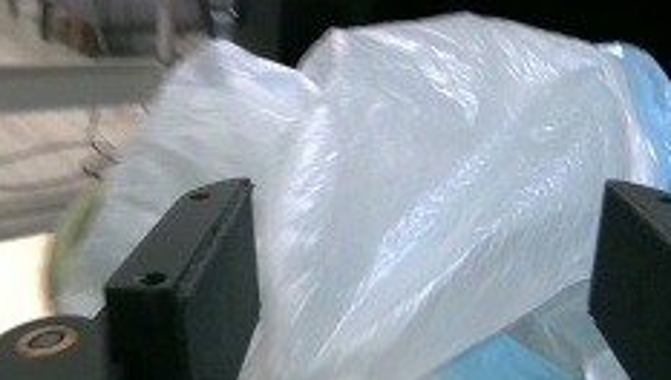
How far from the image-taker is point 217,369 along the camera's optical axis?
87 mm

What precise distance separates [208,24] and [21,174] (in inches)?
76.27

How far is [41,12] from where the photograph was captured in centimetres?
378.0

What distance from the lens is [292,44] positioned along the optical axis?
188.2 cm

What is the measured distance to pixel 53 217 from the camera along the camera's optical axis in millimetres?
1886

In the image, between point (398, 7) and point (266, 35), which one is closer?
point (398, 7)

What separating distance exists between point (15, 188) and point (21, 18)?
235.2 centimetres

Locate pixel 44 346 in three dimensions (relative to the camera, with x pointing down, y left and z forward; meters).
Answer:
(0.018, 0.033, 0.072)

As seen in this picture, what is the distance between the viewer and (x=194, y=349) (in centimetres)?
7.7

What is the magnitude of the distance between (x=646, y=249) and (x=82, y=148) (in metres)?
2.474

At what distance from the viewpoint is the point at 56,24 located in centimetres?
378.1

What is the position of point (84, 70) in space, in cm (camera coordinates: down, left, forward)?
(-35.3, 74.5, 198.2)

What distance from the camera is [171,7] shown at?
206.1 centimetres

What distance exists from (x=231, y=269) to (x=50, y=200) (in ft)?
6.779

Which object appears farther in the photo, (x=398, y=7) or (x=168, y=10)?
(x=168, y=10)

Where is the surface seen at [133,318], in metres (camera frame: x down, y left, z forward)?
(0.015, 0.024, 0.075)

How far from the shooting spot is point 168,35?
2098mm

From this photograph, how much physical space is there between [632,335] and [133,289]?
2.92 inches

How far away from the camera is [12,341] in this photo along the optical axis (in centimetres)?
7.3

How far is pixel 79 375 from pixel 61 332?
0.010 metres
